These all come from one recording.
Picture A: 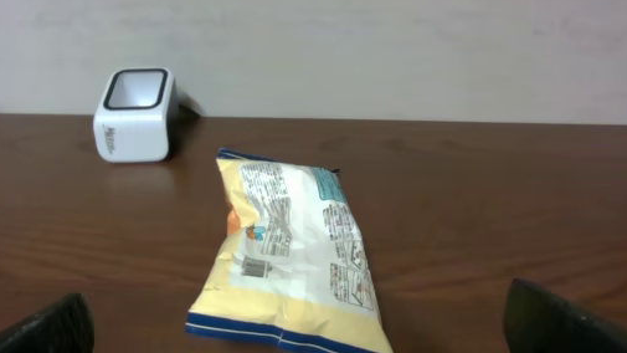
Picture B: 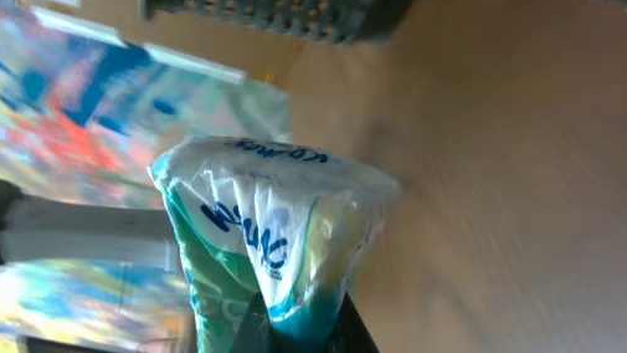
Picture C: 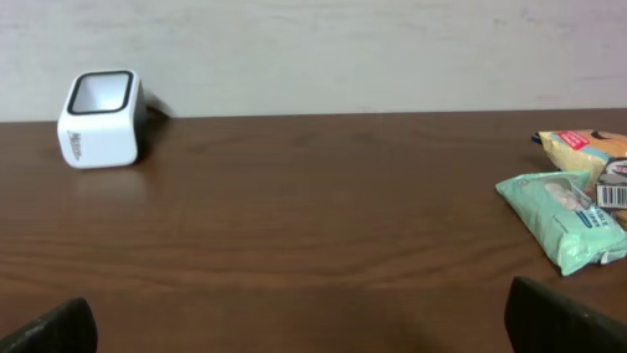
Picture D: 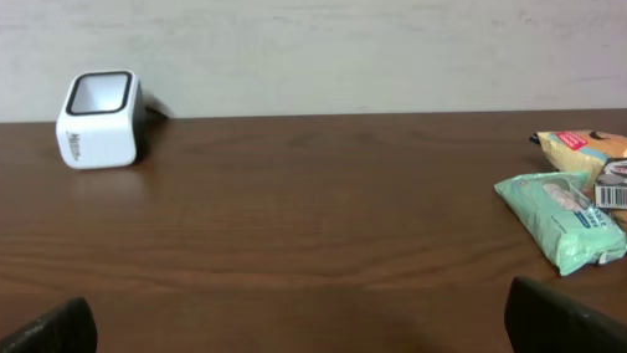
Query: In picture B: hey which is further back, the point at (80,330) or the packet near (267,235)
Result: Seen from the camera, of the point at (80,330) and the packet near (267,235) the further one is the point at (80,330).
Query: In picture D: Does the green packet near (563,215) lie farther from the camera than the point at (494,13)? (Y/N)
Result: N
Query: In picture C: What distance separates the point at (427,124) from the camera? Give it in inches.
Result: Relative to the camera, the point at (427,124) sits at a depth of 23.1 in.
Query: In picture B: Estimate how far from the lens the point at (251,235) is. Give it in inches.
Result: The distance from the camera to the point at (251,235) is 3.3 in.
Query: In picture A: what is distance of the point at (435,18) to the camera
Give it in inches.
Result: The photo places the point at (435,18) at a depth of 21.1 in.
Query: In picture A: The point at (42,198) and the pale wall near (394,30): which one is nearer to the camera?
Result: For the point at (42,198) versus the pale wall near (394,30), closer to the camera is the point at (42,198).
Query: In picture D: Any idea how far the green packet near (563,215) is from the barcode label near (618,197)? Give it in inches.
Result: The estimated distance from the barcode label near (618,197) to the green packet near (563,215) is 1.7 in.
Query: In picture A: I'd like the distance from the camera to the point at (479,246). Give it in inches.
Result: The photo places the point at (479,246) at a depth of 14.4 in.
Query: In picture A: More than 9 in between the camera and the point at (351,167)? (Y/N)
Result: Y
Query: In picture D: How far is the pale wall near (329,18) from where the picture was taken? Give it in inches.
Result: Looking through the camera, the pale wall near (329,18) is about 21.2 in away.
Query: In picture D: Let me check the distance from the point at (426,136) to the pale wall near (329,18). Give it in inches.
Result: Measured in 3D, the distance from the point at (426,136) to the pale wall near (329,18) is 8.1 in.
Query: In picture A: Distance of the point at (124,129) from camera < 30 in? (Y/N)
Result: Y
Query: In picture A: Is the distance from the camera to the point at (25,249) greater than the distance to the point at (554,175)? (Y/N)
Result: N
